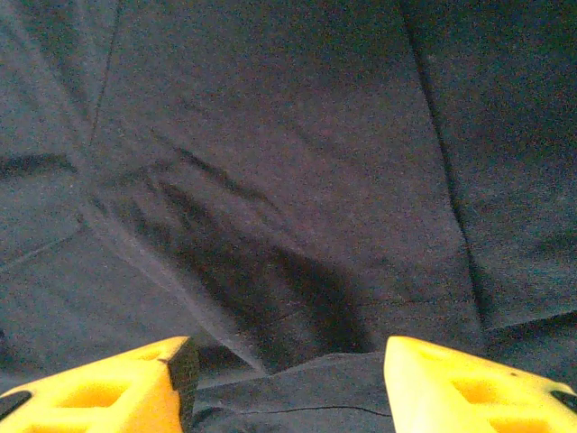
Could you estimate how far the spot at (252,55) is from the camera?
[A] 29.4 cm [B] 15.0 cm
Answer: [B]
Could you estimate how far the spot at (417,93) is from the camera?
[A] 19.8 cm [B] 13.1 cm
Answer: [B]
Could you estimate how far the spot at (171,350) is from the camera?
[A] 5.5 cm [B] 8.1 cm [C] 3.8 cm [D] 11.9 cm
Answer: [B]
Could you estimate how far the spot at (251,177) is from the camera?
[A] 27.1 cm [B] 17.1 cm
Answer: [B]
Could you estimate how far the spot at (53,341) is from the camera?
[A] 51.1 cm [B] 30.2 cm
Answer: [B]
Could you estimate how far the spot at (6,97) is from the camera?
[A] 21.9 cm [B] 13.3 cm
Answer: [A]
